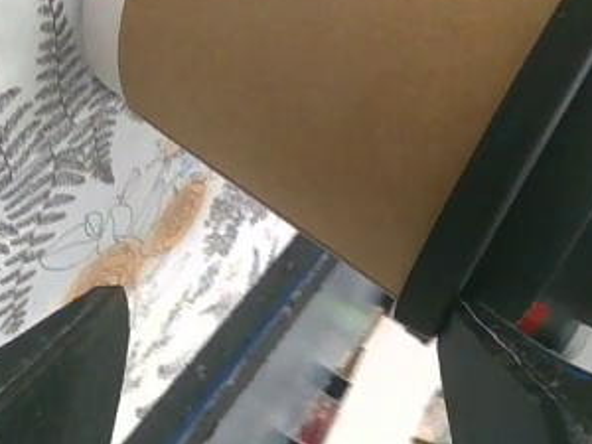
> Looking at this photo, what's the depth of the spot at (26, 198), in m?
Roughly 0.172 m.
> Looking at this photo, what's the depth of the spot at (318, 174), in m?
Roughly 0.138 m.
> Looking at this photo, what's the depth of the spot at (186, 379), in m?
Roughly 0.378 m.
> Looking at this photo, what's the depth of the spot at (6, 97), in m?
Roughly 0.150 m.
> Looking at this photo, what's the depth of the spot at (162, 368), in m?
Roughly 0.323 m.
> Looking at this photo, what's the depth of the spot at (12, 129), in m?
Roughly 0.156 m.
